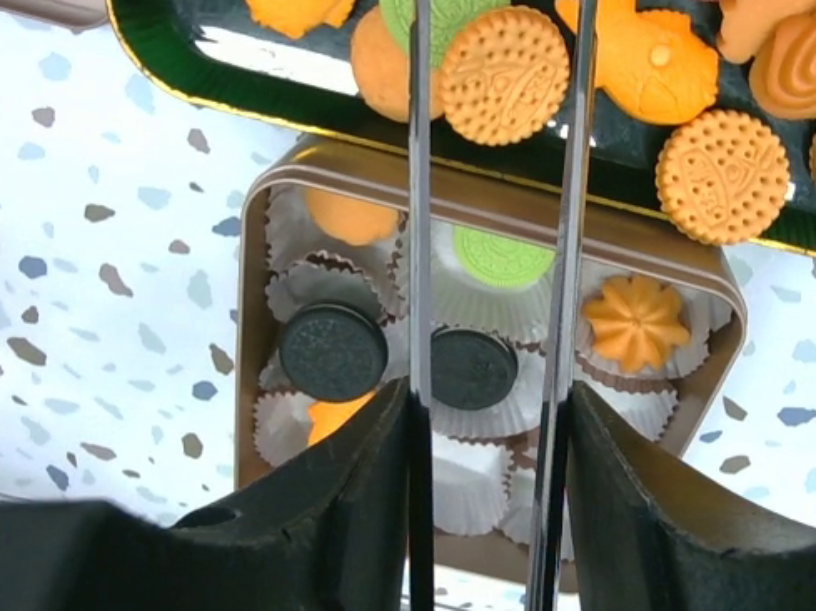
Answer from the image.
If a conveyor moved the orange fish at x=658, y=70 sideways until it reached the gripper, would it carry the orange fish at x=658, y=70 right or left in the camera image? left
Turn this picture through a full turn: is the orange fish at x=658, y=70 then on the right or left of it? right
